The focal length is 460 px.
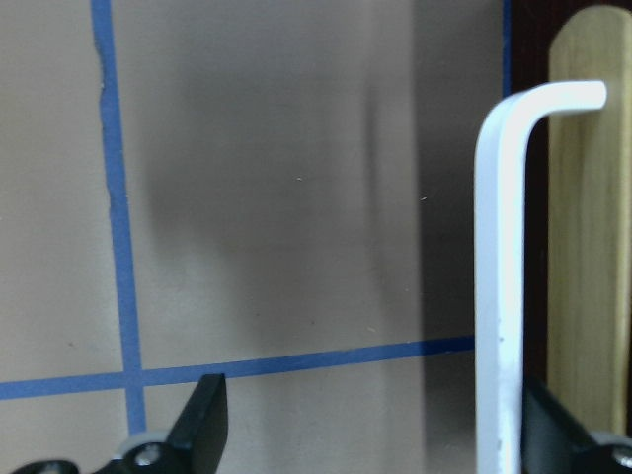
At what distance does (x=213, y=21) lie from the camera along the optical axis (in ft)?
0.829

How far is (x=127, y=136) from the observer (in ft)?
0.825

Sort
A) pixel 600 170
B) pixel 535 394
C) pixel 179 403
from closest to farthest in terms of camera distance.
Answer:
pixel 535 394
pixel 600 170
pixel 179 403

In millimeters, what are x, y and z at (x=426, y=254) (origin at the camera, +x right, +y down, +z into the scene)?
(66, 12, 299)

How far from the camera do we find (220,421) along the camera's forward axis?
0.136 meters

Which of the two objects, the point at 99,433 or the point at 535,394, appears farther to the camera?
the point at 99,433

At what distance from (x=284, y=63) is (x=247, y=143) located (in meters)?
0.050

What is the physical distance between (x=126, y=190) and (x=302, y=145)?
0.102 metres

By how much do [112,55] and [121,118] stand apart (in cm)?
3.2

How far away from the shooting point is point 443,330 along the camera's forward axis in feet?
1.014

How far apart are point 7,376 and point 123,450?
0.077m

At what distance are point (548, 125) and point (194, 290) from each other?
0.202 meters

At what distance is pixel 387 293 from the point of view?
0.297m

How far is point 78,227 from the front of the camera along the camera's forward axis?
25.2 centimetres

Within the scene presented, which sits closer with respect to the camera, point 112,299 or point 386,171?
point 112,299

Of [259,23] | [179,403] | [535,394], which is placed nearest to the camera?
[535,394]

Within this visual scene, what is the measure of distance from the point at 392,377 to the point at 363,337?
3.6cm

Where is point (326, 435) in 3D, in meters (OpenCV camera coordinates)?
(0.001, 0.131, 0.302)

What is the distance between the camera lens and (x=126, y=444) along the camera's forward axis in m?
0.262

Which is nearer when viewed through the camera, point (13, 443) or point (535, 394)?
point (535, 394)

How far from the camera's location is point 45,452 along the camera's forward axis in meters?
0.265

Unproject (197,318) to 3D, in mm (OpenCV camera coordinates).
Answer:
(-75, 49, 273)

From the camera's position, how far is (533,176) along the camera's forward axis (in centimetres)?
18.4
